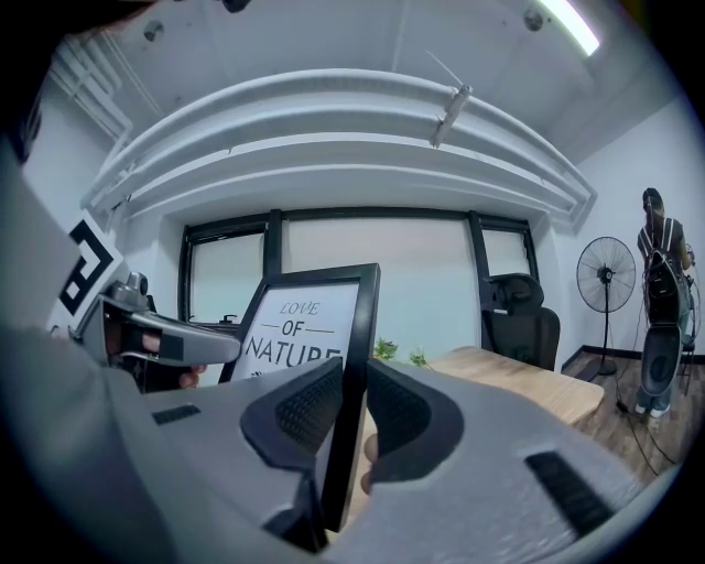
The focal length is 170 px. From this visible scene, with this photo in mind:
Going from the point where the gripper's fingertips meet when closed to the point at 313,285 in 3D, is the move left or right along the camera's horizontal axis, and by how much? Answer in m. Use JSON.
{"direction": "left", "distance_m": 0.032}

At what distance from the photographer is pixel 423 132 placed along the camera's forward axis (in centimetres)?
73.7

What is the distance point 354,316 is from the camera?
0.126m

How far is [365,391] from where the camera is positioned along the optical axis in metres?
0.102

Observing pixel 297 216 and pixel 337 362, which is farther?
pixel 297 216

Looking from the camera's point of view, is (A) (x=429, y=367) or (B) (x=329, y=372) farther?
(A) (x=429, y=367)

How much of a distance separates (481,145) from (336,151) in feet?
3.163

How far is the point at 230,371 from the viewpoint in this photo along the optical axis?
131 mm

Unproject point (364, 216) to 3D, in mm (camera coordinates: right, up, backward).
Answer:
(65, 482, -1266)

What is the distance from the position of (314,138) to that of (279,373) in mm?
1134

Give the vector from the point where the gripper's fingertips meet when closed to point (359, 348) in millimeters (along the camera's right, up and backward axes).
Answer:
(10, 2, -7)

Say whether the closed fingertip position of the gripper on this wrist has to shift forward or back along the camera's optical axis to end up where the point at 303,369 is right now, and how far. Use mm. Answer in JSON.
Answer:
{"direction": "back", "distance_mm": 24}

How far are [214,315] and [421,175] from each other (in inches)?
74.52

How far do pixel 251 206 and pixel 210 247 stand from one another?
0.541 m

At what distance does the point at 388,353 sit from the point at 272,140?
1.278 m

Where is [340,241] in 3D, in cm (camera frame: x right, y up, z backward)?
(-11.4, 27.1, -124.4)

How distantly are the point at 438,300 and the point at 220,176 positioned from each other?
6.170 ft

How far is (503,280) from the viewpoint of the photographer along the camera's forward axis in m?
0.586

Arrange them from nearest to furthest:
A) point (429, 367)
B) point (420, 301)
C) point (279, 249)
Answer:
point (429, 367) < point (279, 249) < point (420, 301)

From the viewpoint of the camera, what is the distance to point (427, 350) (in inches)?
46.38

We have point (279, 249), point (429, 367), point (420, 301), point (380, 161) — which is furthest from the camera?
point (420, 301)

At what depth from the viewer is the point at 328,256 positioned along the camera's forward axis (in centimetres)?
122.4

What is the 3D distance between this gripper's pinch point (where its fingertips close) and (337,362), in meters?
0.010

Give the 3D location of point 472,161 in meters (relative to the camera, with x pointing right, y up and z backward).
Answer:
(0.868, 0.868, -0.937)

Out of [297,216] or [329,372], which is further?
[297,216]

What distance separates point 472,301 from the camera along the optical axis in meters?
1.251

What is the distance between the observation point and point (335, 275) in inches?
5.72
